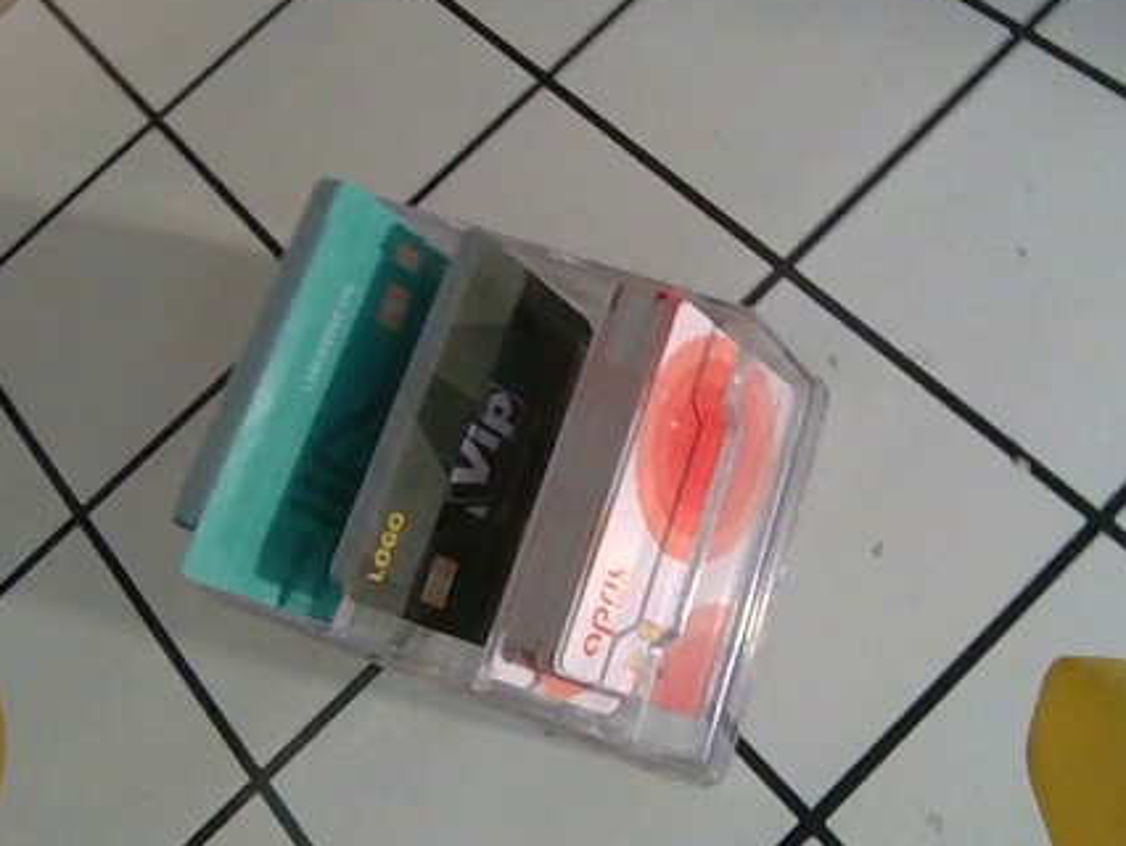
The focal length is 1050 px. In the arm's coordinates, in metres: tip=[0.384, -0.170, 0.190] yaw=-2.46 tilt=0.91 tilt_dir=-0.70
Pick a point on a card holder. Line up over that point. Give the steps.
Card holder: pixel (559, 532)
Spot straight below the gripper: (673, 760)
Gap right in the image ≈ -0.018 m
Gap up in the image ≈ 0.044 m
Image right, in the arm's axes = (cos(yaw), sin(yaw)) = (cos(-2.46), sin(-2.46)) = (-0.777, -0.630)
Image up, in the arm's axes = (-sin(yaw), cos(yaw)) = (0.630, -0.777)
Move = gap right × image right + gap up × image up = -0.018 × (-0.777, -0.630) + 0.044 × (0.630, -0.777) = (0.042, -0.023) m
Target = tip + move = (0.384, -0.170) + (0.042, -0.023) = (0.426, -0.193) m
Distance to move = √(0.042² + (-0.023)²) = 0.048 m
Already lined up (within 0.02 m)? 0.048 ≥ 0.02, so no
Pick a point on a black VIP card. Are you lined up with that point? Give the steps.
Black VIP card: pixel (429, 551)
Spot straight below the gripper: (673, 760)
Gap right in the image ≈ -0.049 m
Gap up in the image ≈ 0.043 m
Image right, in the arm's axes = (cos(yaw), sin(yaw)) = (cos(-2.46), sin(-2.46)) = (-0.777, -0.630)
Image up, in the arm's axes = (-sin(yaw), cos(yaw)) = (0.630, -0.777)
Move = gap right × image right + gap up × image up = -0.049 × (-0.777, -0.630) + 0.043 × (0.630, -0.777) = (0.065, -0.003) m
Target = tip + move = (0.384, -0.170) + (0.065, -0.003) = (0.449, -0.173) m
Distance to move = √(0.065² + (-0.003)²) = 0.065 m
Lined up (within 0.02 m)? 0.065 ≥ 0.02, so no
